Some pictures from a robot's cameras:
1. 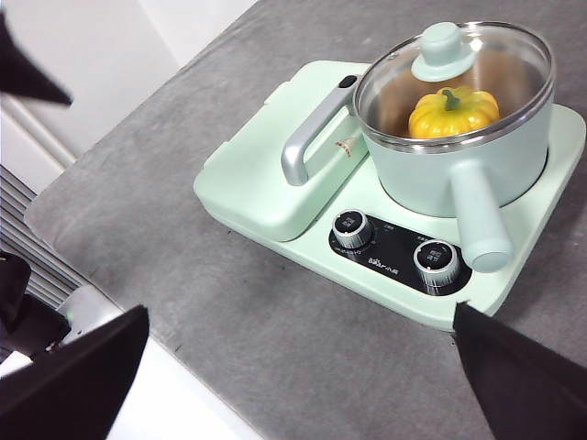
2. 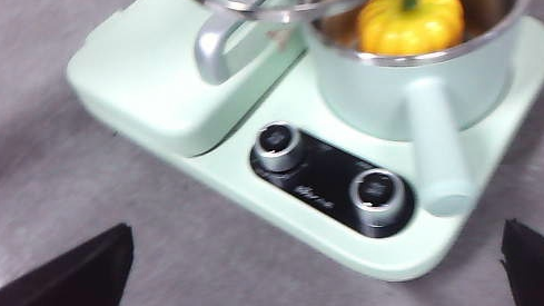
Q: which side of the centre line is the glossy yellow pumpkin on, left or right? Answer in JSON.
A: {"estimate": "right"}
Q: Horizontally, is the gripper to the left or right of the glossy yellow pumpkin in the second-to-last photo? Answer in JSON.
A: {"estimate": "left"}
